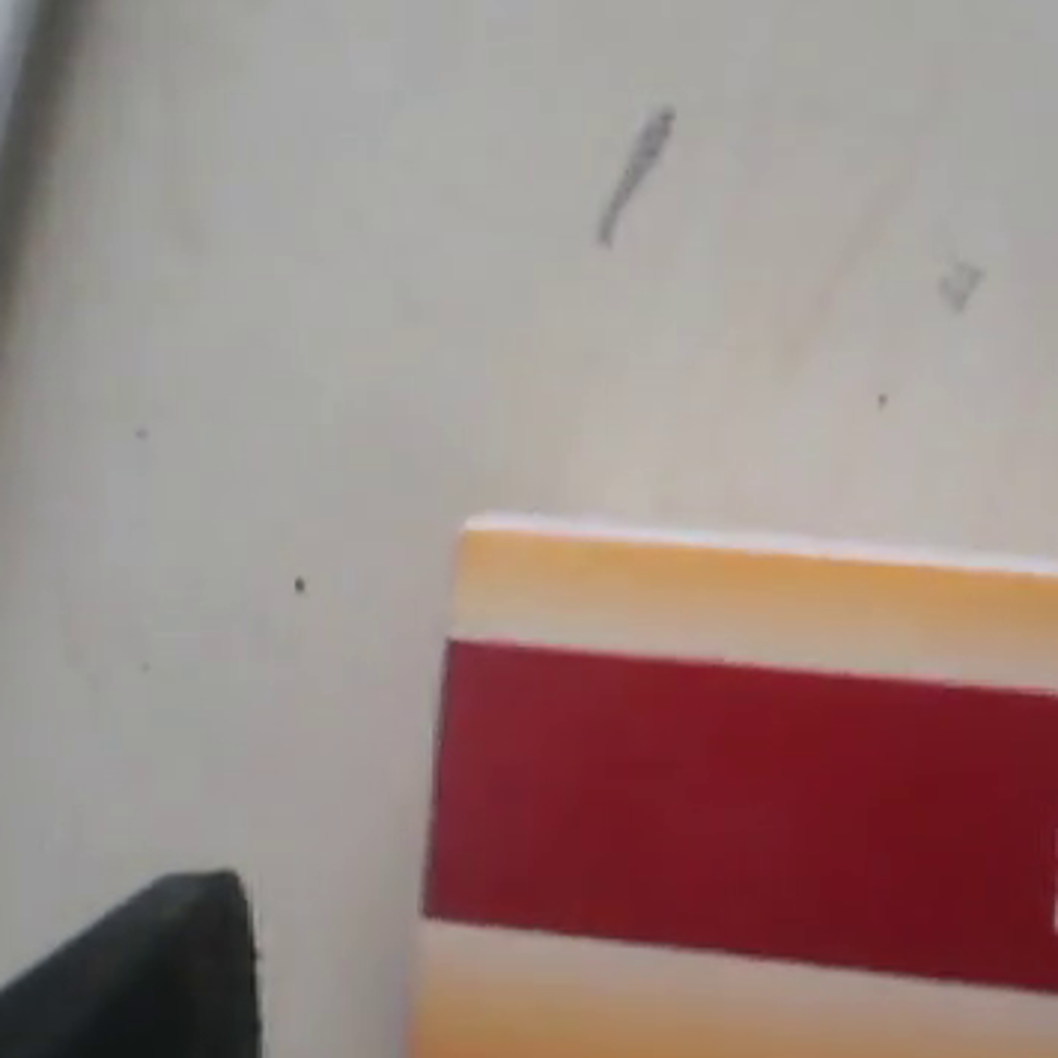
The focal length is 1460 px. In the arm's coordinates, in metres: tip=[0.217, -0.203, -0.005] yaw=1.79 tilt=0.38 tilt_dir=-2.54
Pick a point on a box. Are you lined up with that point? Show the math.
Box: pixel (844, 934)
Going straight down, the gripper lands at: (739, 986)
Gap right in the picture ≈ 0.010 m
Gap up in the picture ≈ 0.010 m
Picture right, in the arm's axes = (cos(yaw), sin(yaw)) = (cos(1.79), sin(1.79)) = (-0.217, 0.976)
Picture up, in the arm's axes = (-sin(yaw), cos(yaw)) = (-0.976, -0.217)
Move = gap right × picture right + gap up × picture up = 0.010 × (-0.217, 0.976) + 0.010 × (-0.976, -0.217) = (-0.012, 0.008) m
Goal = tip + move = (0.217, -0.203) + (-0.012, 0.008) = (0.205, -0.195) m
Distance to move = √((-0.012)² + 0.008²) = 0.014 m
Lined up (within 0.02 m)? 0.014 < 0.02, so yes
